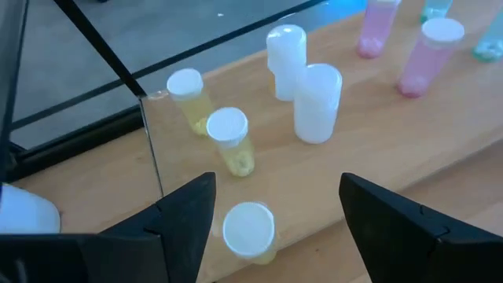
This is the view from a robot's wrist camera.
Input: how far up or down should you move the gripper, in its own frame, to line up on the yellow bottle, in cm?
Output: down 3.0
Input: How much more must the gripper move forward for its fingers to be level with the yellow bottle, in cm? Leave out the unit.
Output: 0.9
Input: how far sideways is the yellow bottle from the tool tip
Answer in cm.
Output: left 1.2
